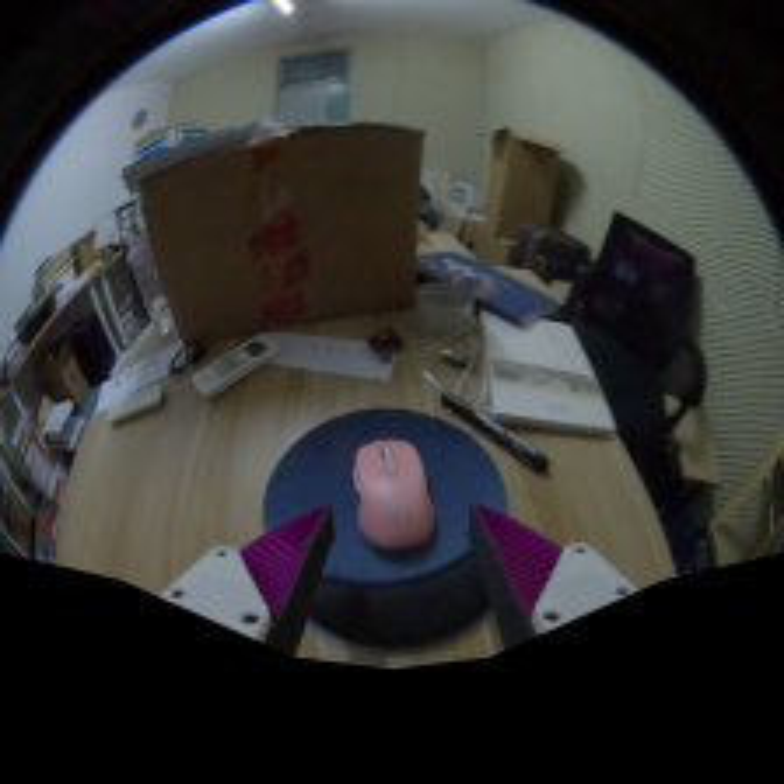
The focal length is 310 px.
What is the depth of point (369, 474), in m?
0.25
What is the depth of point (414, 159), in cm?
33.8
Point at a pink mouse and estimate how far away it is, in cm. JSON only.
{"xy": [397, 509], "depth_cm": 22.4}
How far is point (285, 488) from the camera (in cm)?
27.0
